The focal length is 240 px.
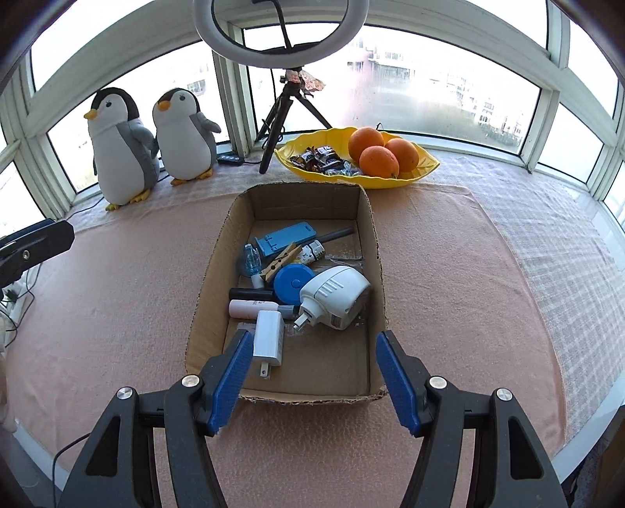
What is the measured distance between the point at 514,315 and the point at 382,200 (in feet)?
0.91

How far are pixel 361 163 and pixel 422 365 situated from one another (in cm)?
37.5

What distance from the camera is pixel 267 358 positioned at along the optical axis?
200 mm

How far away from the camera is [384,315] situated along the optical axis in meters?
0.19

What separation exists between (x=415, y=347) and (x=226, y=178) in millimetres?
450

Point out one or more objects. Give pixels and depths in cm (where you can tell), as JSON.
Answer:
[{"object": "cardboard box", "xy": [374, 250], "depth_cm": 24.5}, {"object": "fruit bowl", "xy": [355, 160]}]

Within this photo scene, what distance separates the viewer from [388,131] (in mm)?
519

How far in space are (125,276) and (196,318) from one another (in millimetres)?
234

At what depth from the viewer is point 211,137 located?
0.43 m

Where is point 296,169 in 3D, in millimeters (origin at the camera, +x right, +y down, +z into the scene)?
(-25, -160, 355)

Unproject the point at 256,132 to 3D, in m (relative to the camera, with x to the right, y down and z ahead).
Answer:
(-0.133, -0.332, 0.500)

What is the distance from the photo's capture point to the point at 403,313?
261mm

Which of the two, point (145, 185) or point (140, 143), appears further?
point (145, 185)

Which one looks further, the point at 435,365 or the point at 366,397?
the point at 435,365

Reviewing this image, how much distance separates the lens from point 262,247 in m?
0.30

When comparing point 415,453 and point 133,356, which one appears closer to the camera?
point 415,453

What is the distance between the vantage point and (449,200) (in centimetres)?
38.2

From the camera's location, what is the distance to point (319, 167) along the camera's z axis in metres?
0.41
